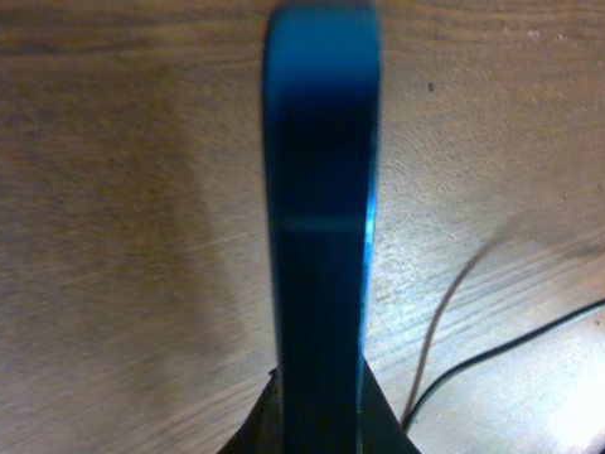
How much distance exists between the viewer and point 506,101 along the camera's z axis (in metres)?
0.216

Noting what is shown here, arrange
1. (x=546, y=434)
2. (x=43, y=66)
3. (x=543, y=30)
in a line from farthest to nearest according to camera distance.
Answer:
1. (x=546, y=434)
2. (x=543, y=30)
3. (x=43, y=66)

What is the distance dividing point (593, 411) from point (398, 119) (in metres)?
0.440

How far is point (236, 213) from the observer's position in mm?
160

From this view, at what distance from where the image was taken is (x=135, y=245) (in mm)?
146

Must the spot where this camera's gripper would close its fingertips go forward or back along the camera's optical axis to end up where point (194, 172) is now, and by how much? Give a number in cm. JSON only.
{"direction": "forward", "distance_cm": 5.4}

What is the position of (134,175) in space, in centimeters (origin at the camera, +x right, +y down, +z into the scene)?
(-5.5, -1.7, 14.0)

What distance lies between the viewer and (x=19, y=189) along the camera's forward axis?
0.127 m

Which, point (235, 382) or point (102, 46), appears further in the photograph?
point (235, 382)

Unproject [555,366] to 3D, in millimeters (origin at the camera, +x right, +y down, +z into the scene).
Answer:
(222, 122, 339)

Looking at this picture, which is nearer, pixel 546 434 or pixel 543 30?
pixel 543 30

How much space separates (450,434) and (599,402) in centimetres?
26.8

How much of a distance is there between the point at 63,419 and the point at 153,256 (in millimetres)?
66

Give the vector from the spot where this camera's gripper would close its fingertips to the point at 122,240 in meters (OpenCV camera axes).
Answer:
(-0.068, -0.029, 0.049)

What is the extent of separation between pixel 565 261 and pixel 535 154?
10.7cm

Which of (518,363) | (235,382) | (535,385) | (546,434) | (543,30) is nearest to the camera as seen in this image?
(235,382)

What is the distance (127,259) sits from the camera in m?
0.146

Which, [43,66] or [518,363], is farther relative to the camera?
[518,363]

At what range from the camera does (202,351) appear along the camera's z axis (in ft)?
0.558

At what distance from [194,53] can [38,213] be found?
7.0 cm

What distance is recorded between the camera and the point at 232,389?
0.182 metres

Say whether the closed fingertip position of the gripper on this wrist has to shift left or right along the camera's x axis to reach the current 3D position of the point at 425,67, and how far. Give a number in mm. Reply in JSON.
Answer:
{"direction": "right", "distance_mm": 50}

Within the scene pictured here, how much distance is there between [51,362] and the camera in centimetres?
14.4

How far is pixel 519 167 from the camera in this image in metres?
0.238

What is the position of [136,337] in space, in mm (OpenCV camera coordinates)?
(-61, 41, 156)

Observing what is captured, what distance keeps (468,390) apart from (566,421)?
0.204 metres

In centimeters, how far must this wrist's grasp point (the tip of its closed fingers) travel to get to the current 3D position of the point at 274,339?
9.3
